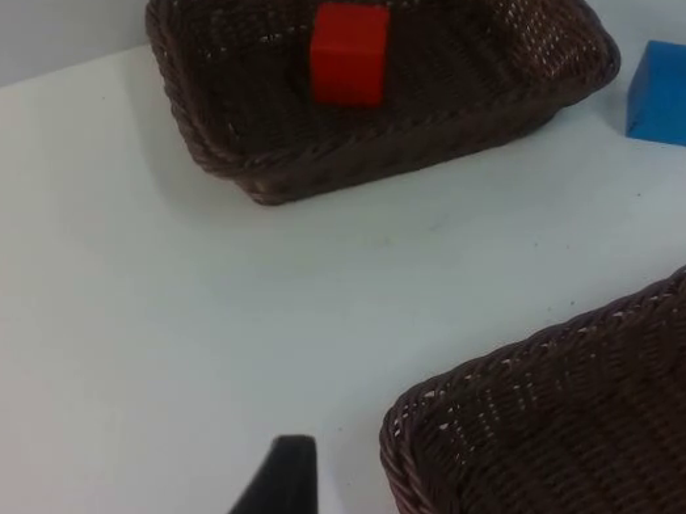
[request] depth check: point x=630, y=413 vs point x=575, y=268, which is farther
[reply] point x=575, y=268
[request] How far is point x=630, y=413 from point x=575, y=268 (mm)? A rough figure will do. Just the number.
[reply] 108
[request] In this picture, how far from the camera is point x=478, y=215 (mm)? A rough figure will do. Just the number.
[reply] 550
